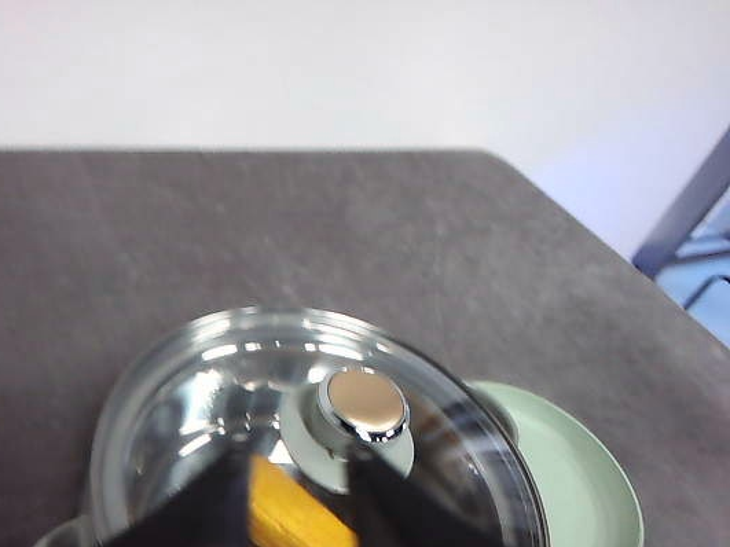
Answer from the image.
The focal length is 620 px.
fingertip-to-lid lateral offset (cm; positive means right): 0.3
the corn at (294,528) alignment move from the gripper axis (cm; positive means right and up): -0.3, -15.9
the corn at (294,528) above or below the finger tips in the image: below
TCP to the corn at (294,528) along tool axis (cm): 18.0
